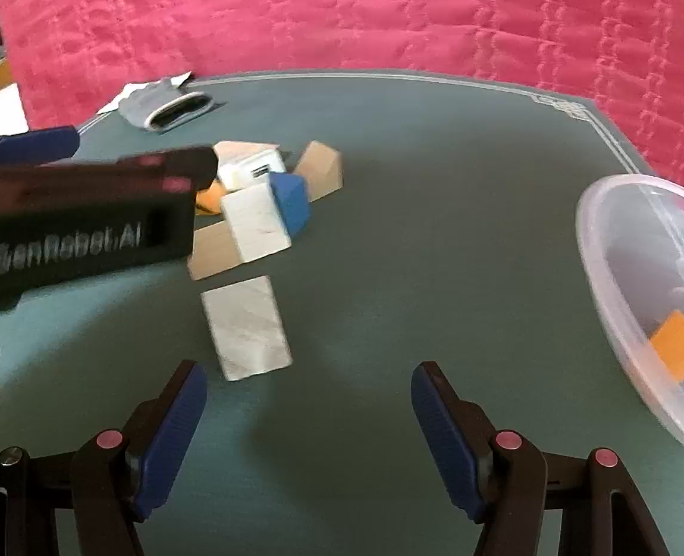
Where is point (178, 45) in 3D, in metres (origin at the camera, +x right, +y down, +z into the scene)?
(-0.266, -0.391, 0.480)

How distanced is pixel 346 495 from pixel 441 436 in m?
0.057

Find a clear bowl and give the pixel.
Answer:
[609,283]

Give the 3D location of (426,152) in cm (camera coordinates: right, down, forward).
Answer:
(7.2, -10.4, 28.9)

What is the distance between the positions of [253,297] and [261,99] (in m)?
0.339

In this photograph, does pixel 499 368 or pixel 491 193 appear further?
pixel 491 193

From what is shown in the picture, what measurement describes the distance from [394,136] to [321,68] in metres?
0.266

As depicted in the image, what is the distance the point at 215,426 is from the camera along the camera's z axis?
139mm

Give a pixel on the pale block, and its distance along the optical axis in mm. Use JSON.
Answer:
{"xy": [250, 336], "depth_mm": 156}

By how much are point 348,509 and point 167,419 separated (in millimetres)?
77

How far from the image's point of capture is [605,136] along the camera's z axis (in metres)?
0.326

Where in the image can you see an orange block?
[678,345]

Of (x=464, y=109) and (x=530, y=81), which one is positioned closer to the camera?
(x=464, y=109)

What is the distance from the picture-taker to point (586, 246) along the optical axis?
0.516 feet

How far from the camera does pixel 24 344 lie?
16.3 centimetres

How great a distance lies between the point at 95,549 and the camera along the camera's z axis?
1.48 inches

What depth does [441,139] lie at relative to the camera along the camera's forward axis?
0.307 metres

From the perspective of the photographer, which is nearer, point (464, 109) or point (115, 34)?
point (464, 109)

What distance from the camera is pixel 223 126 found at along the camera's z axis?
13.78 inches

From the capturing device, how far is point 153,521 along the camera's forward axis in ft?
0.352
